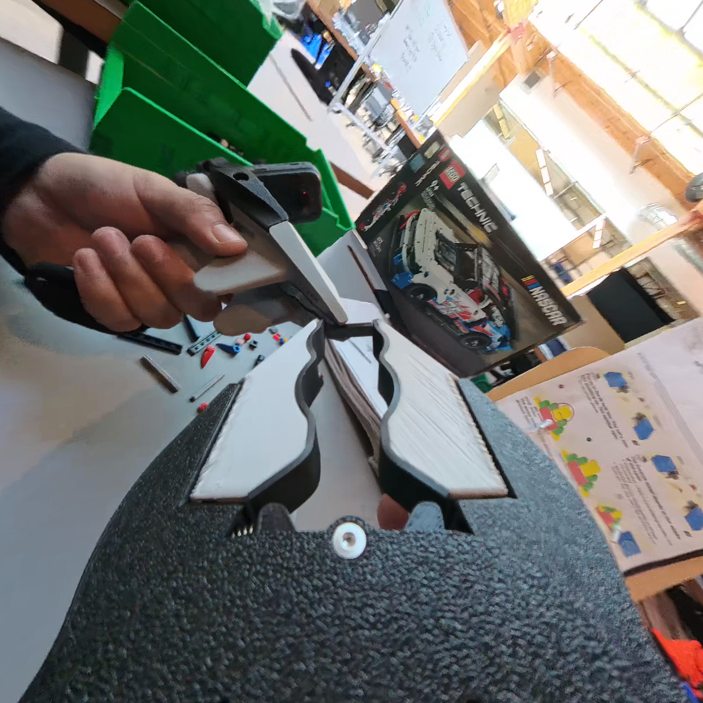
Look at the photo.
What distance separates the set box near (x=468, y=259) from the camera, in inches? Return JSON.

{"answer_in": 22}

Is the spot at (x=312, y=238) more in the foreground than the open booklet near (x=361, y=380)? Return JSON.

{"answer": false}

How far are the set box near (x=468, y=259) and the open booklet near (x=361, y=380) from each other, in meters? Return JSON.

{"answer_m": 0.35}

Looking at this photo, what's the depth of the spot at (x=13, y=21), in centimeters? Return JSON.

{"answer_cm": 44}

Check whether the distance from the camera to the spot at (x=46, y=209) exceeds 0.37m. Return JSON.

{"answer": false}

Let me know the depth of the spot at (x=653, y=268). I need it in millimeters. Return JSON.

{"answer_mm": 4746}

